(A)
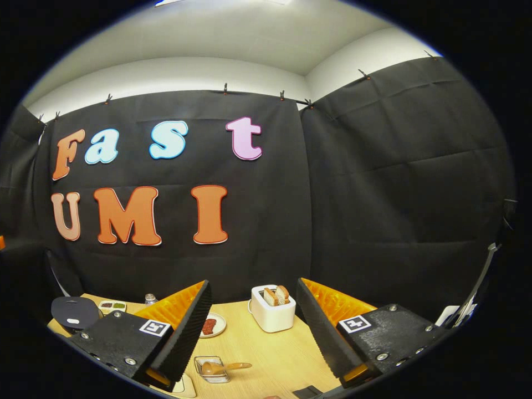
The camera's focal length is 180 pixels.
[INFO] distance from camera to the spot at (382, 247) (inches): 24.0
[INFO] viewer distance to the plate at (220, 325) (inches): 20.6
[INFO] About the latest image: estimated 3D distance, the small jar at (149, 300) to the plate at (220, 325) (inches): 11.7
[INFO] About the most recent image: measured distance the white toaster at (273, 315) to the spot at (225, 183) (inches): 25.8
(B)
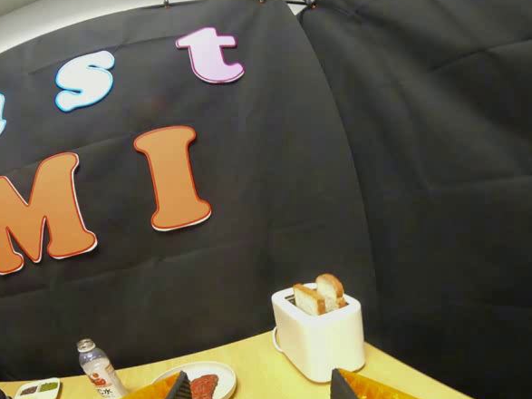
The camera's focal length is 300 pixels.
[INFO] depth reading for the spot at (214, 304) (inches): 29.0
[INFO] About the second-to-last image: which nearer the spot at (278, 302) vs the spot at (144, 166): spot at (278, 302)
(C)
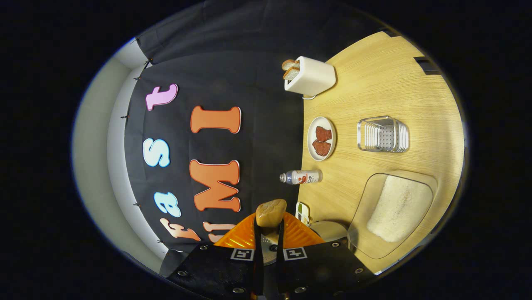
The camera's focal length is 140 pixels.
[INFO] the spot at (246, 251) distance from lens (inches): 2.5
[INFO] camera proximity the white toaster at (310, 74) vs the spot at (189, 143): white toaster at (310, 74)
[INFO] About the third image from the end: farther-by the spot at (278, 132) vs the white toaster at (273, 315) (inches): 17.9
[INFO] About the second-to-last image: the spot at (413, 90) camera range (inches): 26.5
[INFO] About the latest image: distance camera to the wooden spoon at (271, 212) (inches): 4.3
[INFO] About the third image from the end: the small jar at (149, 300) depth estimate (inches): 17.7
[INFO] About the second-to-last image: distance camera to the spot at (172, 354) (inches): 27.0
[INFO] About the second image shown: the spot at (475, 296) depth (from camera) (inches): 22.1
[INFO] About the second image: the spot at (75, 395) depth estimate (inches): 17.7
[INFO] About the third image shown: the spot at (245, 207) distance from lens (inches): 30.0
